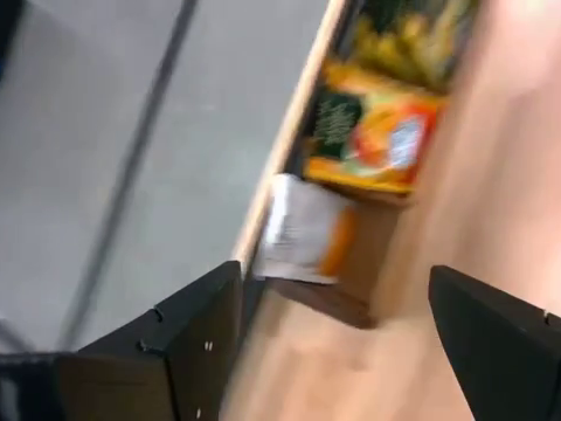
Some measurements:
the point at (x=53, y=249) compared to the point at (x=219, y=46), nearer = point at (x=219, y=46)
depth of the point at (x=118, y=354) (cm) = 6
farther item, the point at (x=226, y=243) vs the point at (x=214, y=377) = point at (x=226, y=243)
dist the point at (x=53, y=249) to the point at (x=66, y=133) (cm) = 53
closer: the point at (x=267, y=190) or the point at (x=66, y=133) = point at (x=267, y=190)
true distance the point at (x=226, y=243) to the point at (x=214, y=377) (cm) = 126
